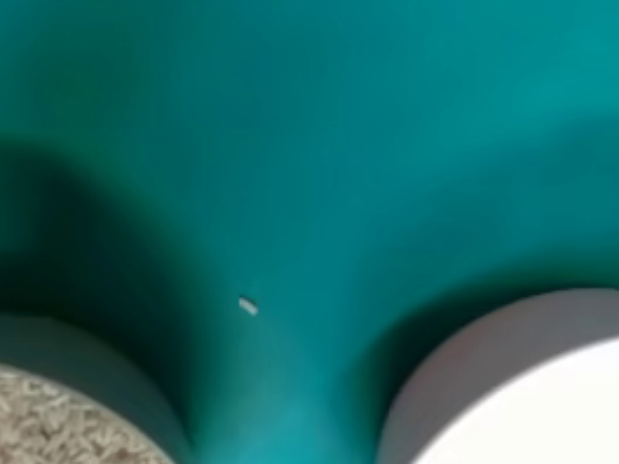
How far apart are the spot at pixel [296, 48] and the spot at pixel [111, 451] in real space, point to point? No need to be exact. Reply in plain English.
Straight-line distance, the spot at pixel [296, 48] to the spot at pixel [111, 451]: 111 millimetres.
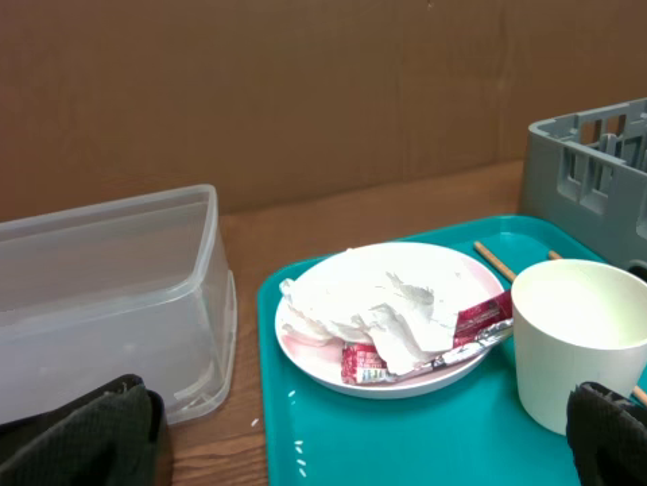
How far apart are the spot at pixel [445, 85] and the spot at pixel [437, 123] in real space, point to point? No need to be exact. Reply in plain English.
Straight-line distance, the spot at pixel [445, 85] to the spot at pixel [437, 123]: 50 millimetres.
